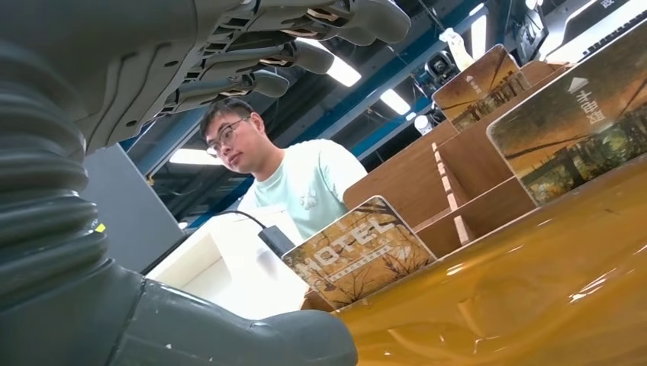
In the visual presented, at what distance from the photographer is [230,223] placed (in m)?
0.549
